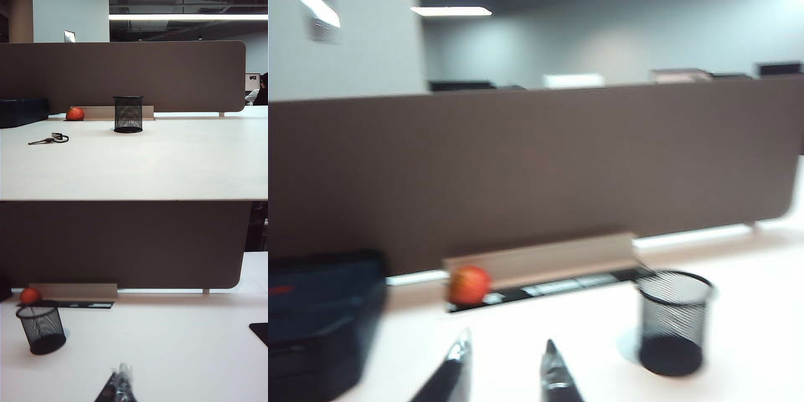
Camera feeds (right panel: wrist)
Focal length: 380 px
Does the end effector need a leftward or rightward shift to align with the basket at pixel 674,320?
right

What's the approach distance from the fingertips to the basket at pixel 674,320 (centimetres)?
roughly 24.7 cm

